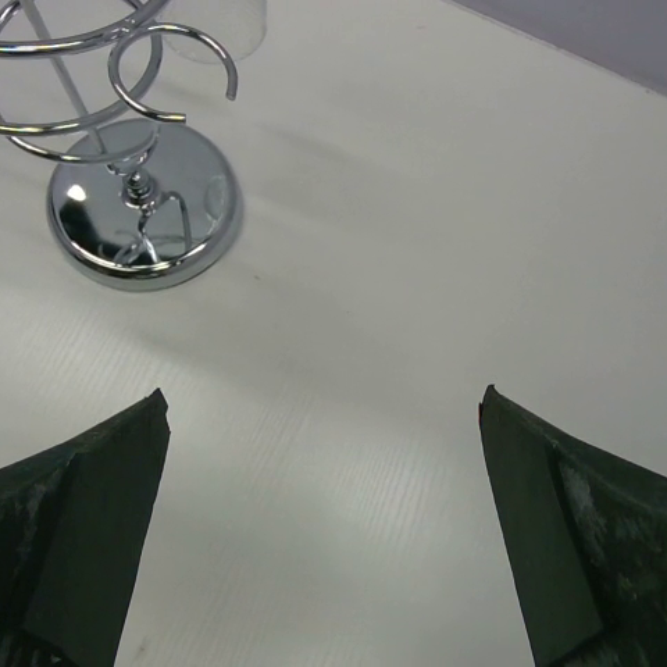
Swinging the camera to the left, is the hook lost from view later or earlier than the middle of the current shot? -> Later
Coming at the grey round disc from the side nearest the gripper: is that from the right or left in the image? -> Right
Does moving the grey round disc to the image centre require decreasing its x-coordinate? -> No
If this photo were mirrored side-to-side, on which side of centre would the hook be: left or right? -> Right
